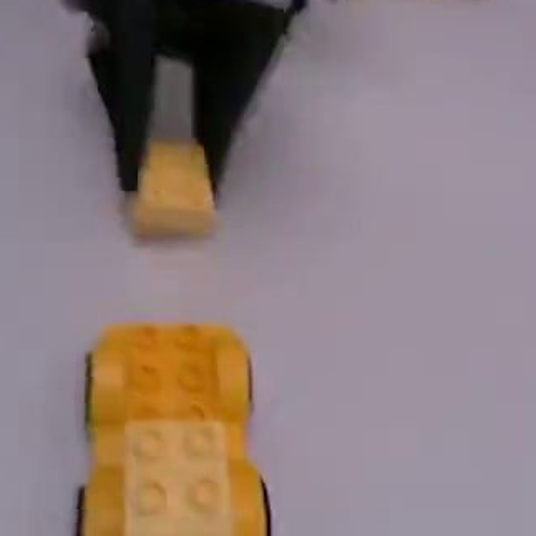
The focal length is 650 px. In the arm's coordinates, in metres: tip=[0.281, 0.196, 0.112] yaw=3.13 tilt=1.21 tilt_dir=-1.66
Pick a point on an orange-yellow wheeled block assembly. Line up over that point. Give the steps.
Orange-yellow wheeled block assembly: pixel (175, 513)
Going straight down, the gripper lands: below the picture
Error right in the picture: about -0.006 m
Error up in the picture: about 0.024 m
Picture right, in the arm's axes = (cos(yaw), sin(yaw)) = (cos(3.13), sin(3.13)) = (-1.000, 0.012)
Picture up, in the arm's axes = (-sin(yaw), cos(yaw)) = (-0.012, -1.000)
Move = error right * picture right + error up * picture up = -0.006 * (-1.000, 0.012) + 0.024 * (-0.012, -1.000) = (0.006, -0.024) m
New position = tip + move = (0.281, 0.196) + (0.006, -0.024) = (0.287, 0.172) m
Distance to move = sqrt(0.006^2 + (-0.024)^2) = 0.025 m
Already lined up (within 0.02 m)? 0.025 >= 0.02, so no
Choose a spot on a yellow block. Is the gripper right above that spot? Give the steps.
Yellow block: pixel (175, 199)
Going straight down, the gripper lands: below the picture
Error right in the picture: about -0.017 m
Error up in the picture: about 0.156 m
Picture right, in the arm's axes = (cos(yaw), sin(yaw)) = (cos(3.13), sin(3.13)) = (-1.000, 0.012)
Picture up, in the arm's axes = (-sin(yaw), cos(yaw)) = (-0.012, -1.000)
Move = error right * picture right + error up * picture up = -0.017 * (-1.000, 0.012) + 0.156 * (-0.012, -1.000) = (0.015, -0.156) m
New position = tip + move = (0.281, 0.196) + (0.015, -0.156) = (0.296, 0.040) m
Distance to move = sqrt(0.015^2 + (-0.156)^2) = 0.157 m
Lined up (within 0.02 m)? 0.157 >= 0.02, so no
